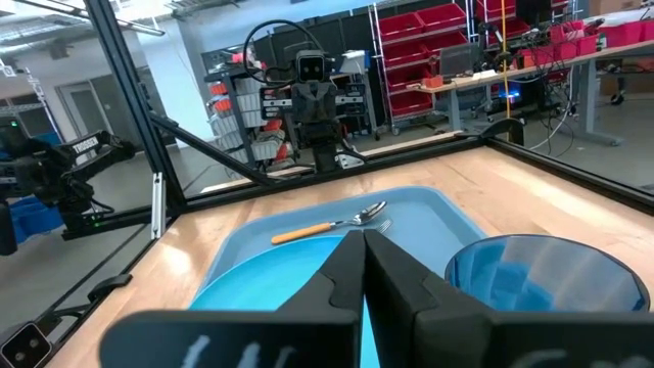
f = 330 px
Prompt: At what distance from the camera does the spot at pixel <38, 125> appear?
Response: Approximately 3.681 meters

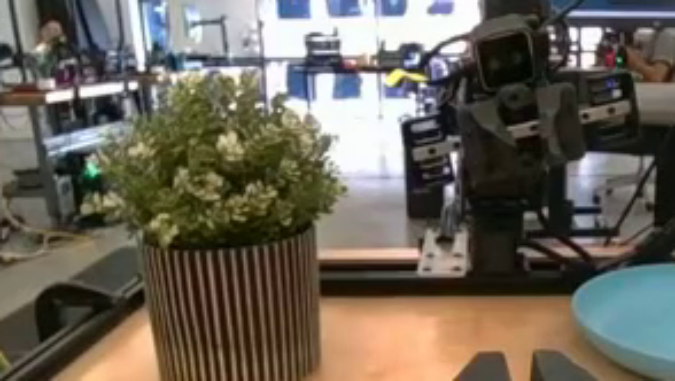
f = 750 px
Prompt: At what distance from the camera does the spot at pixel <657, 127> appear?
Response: Approximately 1.012 meters

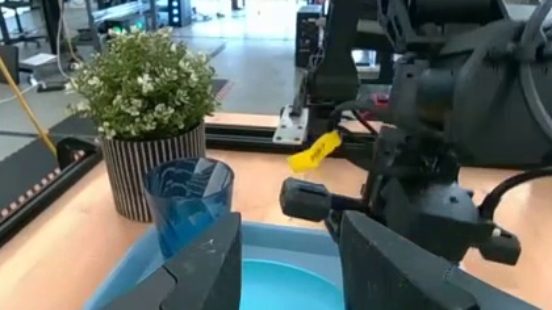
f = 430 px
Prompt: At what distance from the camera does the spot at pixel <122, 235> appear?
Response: Approximately 0.527 meters

